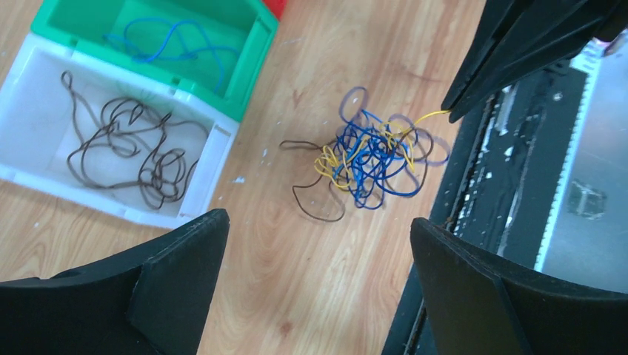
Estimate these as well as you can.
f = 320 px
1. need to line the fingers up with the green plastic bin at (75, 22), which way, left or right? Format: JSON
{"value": "left"}
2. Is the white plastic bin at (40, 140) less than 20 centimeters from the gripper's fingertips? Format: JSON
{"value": false}
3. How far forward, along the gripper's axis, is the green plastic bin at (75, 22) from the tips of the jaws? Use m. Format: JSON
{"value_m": 0.215}
